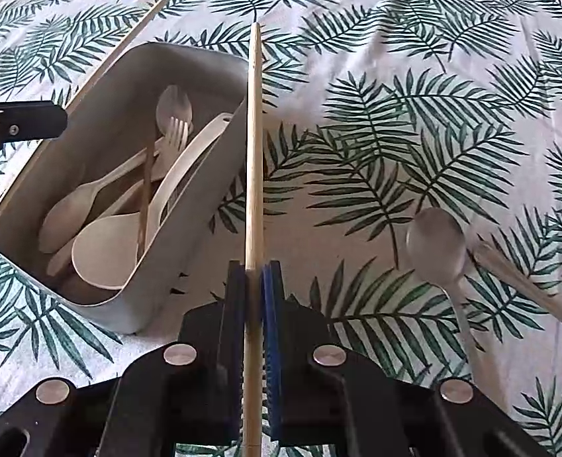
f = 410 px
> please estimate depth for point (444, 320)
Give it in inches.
About 9.3 inches
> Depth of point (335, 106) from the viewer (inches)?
About 12.8 inches
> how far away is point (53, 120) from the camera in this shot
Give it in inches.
About 7.6 inches
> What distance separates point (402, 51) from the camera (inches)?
About 14.2 inches
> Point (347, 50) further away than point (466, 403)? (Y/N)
Y
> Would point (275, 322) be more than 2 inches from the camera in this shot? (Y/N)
Y
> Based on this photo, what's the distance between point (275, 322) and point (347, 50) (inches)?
About 13.3 inches
